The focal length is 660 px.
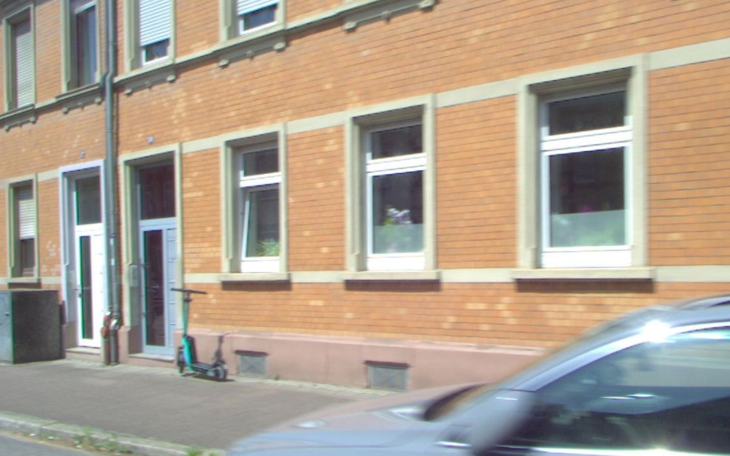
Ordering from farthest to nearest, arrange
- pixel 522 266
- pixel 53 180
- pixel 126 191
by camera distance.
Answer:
pixel 53 180 → pixel 126 191 → pixel 522 266

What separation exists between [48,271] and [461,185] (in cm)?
931

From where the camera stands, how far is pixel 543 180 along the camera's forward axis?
707 centimetres

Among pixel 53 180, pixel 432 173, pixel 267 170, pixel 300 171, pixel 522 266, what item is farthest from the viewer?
pixel 53 180

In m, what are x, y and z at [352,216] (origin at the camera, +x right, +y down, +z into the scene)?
(-0.15, -0.12, 8.42)

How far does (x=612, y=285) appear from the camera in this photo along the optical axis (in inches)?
250

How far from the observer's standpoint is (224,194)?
32.6 ft

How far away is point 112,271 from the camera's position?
11.6 m

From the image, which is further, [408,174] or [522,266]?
[408,174]

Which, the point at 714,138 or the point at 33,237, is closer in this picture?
the point at 714,138

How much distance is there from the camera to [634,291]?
6.22 metres

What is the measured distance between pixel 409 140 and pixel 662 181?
3.64m

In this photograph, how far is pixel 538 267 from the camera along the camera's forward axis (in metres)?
6.95

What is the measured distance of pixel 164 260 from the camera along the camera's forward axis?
11.9m

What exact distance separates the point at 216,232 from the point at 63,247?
4.41 meters

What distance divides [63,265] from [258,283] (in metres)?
5.42

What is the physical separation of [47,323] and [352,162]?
7.38 meters

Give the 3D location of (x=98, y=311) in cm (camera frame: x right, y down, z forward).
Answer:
(-488, 150, 1234)

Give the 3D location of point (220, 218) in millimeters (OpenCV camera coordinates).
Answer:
(-2151, -119, 10034)

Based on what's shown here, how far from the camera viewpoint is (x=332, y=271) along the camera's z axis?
28.2 feet

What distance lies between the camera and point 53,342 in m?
12.5

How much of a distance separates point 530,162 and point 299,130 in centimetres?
343

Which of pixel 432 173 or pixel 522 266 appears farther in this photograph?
pixel 432 173
